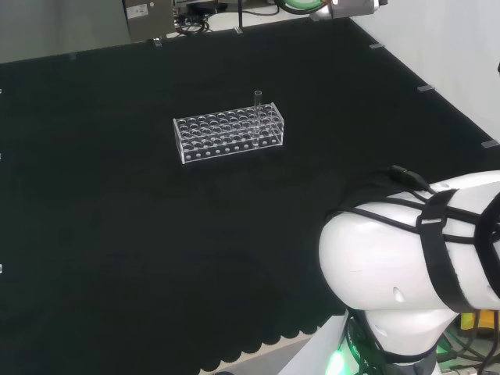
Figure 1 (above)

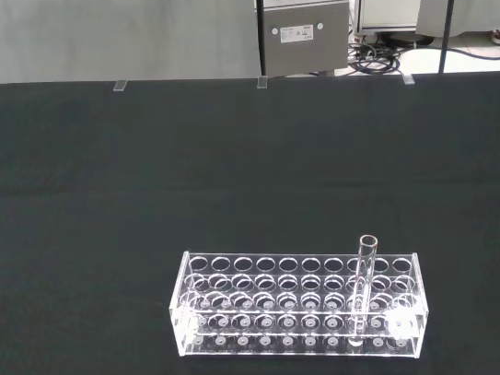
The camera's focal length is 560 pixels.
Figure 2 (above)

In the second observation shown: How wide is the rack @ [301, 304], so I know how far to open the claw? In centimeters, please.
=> 10.4
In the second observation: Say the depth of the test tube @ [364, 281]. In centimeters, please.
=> 53.9
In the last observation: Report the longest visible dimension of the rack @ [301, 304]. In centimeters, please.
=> 24.5
